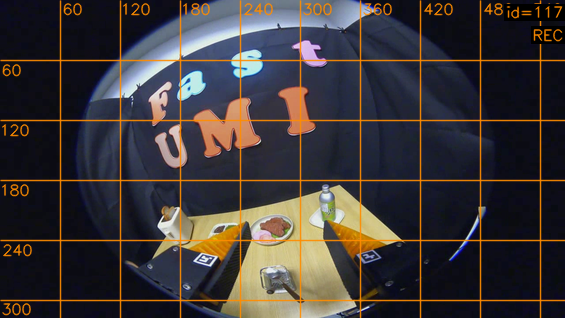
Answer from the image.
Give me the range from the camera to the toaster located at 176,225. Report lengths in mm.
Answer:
481 millimetres
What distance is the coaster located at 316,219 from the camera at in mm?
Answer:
577 millimetres
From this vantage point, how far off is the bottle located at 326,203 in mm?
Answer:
495 millimetres
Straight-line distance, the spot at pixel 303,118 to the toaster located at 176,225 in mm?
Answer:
940 millimetres
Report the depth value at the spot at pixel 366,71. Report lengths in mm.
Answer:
665 millimetres
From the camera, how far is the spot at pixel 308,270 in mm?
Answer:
324 millimetres
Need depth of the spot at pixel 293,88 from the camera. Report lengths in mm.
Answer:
716 millimetres
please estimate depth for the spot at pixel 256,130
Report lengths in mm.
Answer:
759 millimetres
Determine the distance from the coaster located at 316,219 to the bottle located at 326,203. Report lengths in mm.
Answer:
140 millimetres
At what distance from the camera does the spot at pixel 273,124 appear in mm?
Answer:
761 millimetres
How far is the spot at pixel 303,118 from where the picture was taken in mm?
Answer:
774 millimetres
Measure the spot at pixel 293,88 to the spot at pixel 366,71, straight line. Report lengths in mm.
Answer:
555 millimetres
